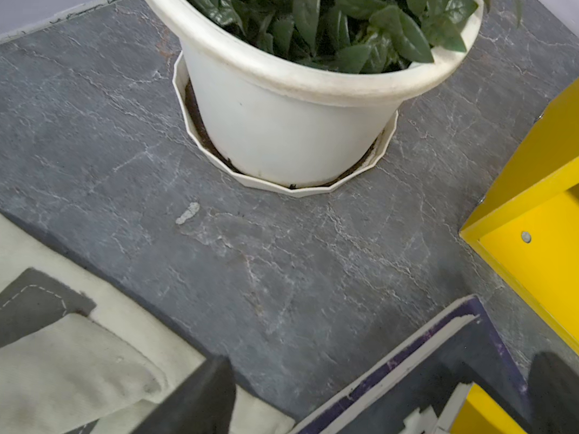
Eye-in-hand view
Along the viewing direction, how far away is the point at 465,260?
Approximately 26.8 cm.

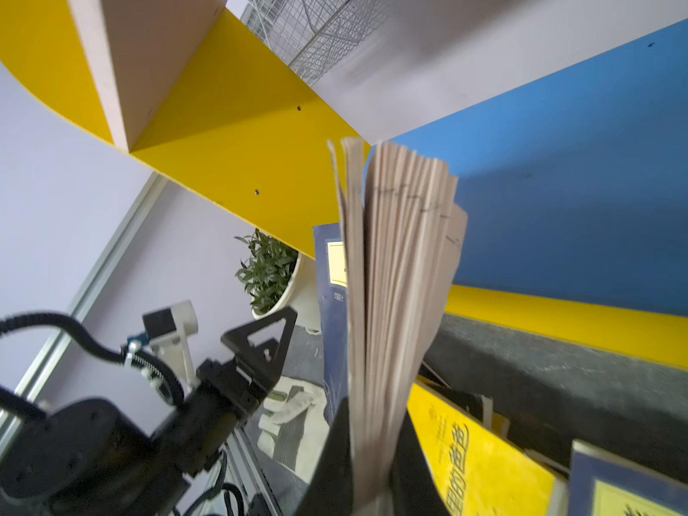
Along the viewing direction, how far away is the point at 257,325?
Approximately 31.0 cm.

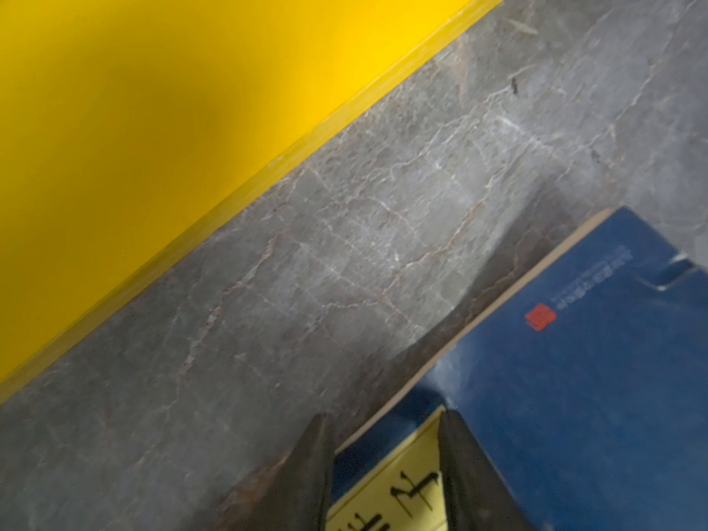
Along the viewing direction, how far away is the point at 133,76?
Approximately 10.9 cm.

